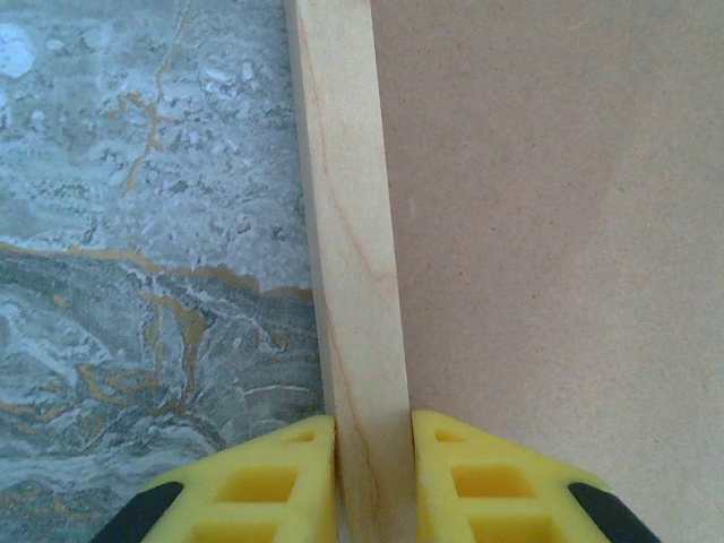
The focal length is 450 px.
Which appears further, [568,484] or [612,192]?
[612,192]

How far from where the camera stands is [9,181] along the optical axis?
8.3cm

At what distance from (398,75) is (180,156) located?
52 millimetres

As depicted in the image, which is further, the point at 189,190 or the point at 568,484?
the point at 189,190

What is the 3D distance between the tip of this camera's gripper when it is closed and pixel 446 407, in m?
0.021

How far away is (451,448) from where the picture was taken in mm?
73

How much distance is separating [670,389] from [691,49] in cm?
9.3

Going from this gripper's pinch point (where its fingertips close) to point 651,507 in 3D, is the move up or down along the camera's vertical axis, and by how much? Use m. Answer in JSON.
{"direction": "down", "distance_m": 0.027}

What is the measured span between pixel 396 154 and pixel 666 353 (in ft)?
0.294

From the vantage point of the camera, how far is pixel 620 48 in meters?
0.115

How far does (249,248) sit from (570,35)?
0.316 feet

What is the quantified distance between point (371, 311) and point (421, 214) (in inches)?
1.18

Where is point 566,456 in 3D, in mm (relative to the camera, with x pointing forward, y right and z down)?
(111, 50, 47)

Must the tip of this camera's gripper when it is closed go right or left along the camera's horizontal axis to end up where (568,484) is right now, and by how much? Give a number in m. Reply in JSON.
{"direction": "right", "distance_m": 0.027}

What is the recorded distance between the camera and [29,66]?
8.4 centimetres

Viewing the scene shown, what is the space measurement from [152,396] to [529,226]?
0.094 metres

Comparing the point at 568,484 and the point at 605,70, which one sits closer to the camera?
the point at 568,484

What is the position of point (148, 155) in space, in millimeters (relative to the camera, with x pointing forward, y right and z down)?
(90, -45, -24)

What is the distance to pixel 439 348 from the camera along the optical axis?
0.343ft

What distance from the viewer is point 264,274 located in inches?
3.78

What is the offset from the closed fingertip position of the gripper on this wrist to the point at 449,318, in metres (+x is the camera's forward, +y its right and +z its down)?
(0.012, 0.018, -0.024)

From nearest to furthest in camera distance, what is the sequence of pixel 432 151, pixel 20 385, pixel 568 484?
pixel 568 484 < pixel 20 385 < pixel 432 151

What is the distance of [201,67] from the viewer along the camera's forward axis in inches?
3.65

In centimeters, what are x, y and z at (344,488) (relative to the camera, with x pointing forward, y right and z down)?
(8.4, -0.4, 4.1)

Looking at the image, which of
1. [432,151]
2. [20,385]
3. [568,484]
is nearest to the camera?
[568,484]

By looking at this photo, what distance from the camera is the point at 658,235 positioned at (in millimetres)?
117

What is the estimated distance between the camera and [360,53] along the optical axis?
3.41 inches
